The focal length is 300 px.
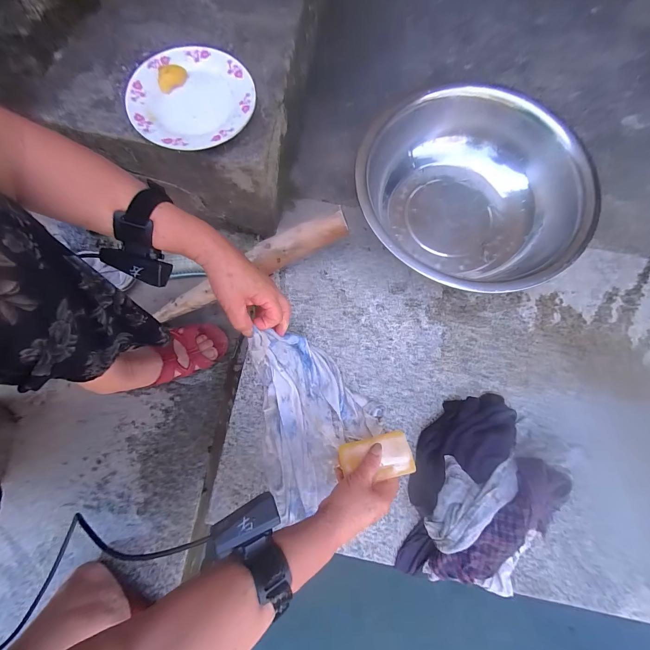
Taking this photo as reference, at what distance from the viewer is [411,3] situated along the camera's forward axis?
0.690 m

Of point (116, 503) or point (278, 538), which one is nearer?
point (278, 538)

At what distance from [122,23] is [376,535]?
903 millimetres

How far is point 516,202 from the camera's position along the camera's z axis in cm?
58.4

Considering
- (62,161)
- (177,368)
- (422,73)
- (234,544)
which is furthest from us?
(422,73)

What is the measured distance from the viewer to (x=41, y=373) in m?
0.290

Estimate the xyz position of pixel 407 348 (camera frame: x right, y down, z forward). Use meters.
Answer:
(0.147, 0.043, 0.530)

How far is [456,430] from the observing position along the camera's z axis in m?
0.444

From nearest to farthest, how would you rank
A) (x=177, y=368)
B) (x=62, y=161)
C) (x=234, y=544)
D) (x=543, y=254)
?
1. (x=62, y=161)
2. (x=234, y=544)
3. (x=543, y=254)
4. (x=177, y=368)

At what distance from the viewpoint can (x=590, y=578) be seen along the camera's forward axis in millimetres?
460

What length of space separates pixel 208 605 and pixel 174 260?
1.747 feet

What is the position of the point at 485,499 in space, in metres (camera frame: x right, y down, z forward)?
(0.214, 0.233, 0.396)

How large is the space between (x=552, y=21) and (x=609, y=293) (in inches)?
26.32

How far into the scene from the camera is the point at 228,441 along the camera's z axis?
1.640 feet

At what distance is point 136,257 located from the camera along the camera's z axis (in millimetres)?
340

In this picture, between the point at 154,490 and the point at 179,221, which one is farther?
the point at 154,490

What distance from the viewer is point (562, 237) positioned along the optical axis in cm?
44.4

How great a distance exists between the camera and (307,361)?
50.8 cm

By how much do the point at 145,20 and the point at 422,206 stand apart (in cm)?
55.5

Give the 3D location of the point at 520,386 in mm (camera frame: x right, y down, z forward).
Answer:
(341, 108, 517)

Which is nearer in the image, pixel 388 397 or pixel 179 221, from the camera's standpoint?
pixel 179 221

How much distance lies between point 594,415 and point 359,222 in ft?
1.764

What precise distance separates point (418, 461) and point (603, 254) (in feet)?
1.745
